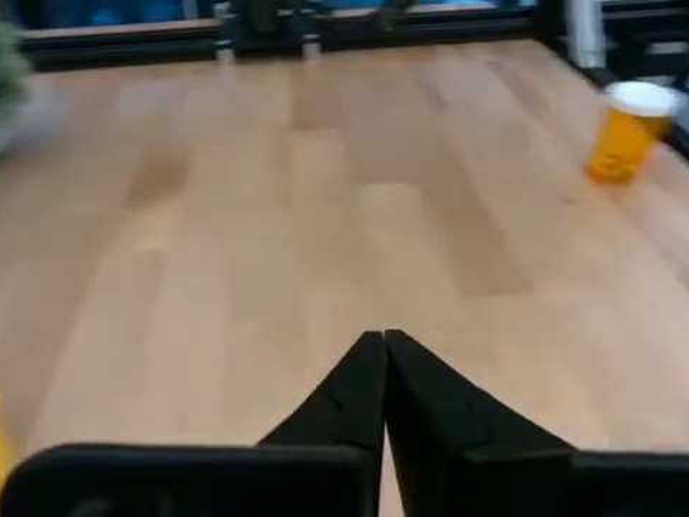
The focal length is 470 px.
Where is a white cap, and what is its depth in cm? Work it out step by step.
Pixel: (645, 99)
Edge pixels: (609, 99), (683, 99)
Apparent span = 683 − 609 = 74 px
Real span ≈ 5.0 cm
Distance from the camera = focal length × real span ÷ apparent span = 470 × 5.0 ÷ 74 = 31.8 cm
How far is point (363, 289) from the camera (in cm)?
29.3
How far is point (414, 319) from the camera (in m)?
0.275
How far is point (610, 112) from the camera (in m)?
0.345
